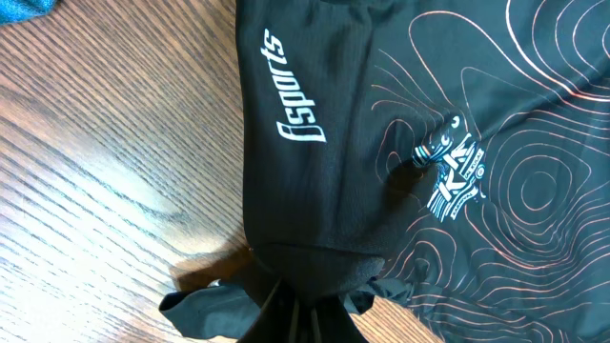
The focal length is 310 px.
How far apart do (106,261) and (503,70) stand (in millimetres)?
267

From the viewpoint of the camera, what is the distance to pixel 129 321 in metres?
0.19

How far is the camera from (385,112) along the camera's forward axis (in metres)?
0.18

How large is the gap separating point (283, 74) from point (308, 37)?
24mm

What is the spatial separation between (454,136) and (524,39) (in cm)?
7.3

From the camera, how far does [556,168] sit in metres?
0.23

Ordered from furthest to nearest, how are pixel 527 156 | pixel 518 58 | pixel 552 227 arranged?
1. pixel 552 227
2. pixel 527 156
3. pixel 518 58

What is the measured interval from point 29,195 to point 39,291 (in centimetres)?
5.8

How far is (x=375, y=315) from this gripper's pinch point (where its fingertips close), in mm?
164

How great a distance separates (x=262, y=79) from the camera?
0.520 feet

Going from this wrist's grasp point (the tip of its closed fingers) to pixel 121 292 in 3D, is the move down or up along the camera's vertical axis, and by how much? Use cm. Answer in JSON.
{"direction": "down", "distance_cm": 3.8}

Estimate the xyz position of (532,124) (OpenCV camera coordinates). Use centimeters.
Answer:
(15.7, -3.3, 21.2)

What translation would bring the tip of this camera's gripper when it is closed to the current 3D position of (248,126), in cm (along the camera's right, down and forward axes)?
(-3.0, -5.8, 7.1)

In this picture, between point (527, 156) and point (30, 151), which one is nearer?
point (30, 151)

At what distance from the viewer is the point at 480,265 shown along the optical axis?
231mm

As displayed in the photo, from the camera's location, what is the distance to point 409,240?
0.21 metres

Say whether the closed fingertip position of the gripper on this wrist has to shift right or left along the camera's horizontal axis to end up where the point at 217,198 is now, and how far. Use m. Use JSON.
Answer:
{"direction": "left", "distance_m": 0.050}

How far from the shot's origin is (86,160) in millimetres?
160

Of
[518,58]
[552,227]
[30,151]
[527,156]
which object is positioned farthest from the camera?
[552,227]

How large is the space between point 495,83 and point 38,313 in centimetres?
30.8

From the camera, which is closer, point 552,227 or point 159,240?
point 159,240

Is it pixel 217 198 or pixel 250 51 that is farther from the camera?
pixel 217 198

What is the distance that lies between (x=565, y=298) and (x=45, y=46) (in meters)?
0.40

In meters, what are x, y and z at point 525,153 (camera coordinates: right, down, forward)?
(0.156, -0.013, 0.218)

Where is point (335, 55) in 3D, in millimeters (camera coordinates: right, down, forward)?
(16, -63, 167)

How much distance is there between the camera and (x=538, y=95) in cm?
20.3

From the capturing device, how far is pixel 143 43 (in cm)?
15.1
